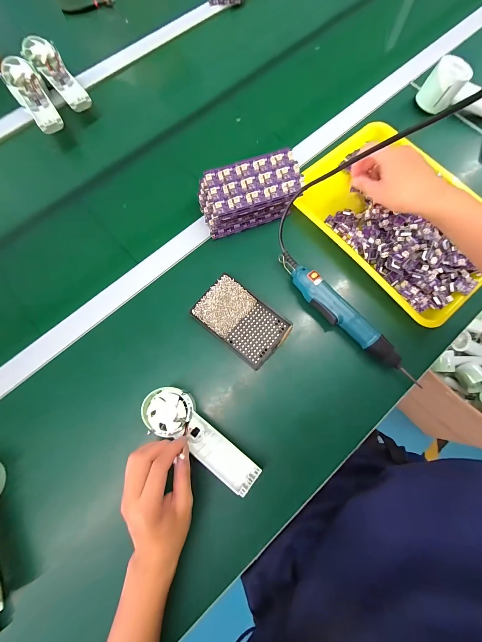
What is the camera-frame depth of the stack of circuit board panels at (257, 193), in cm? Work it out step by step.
Opposite edges: (200, 209), (302, 177)
Real span parallel to the image plane ≈ 17.8 cm
Span in pixels = sqrt((302 - 200)^2 + (209 - 177)^2) = 107 px
Focal length ≈ 270 px
Depth = focal length * real span / span in pixels = 270 * 17.8 / 107 = 44.9 cm
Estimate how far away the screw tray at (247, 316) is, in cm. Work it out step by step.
Opposite edges: (206, 290), (275, 349)
Real span parallel to the image plane ≈ 14.0 cm
Span in pixels = sqrt((275 - 206)^2 + (349 - 290)^2) = 91 px
Depth = focal length * real span / span in pixels = 270 * 14.0 / 91 = 41.5 cm
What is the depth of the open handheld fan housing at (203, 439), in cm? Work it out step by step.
Opposite edges: (146, 396), (258, 477)
Real span parallel to the image plane ≈ 18.5 cm
Span in pixels = sqrt((258 - 146)^2 + (477 - 396)^2) = 138 px
Depth = focal length * real span / span in pixels = 270 * 18.5 / 138 = 36.2 cm
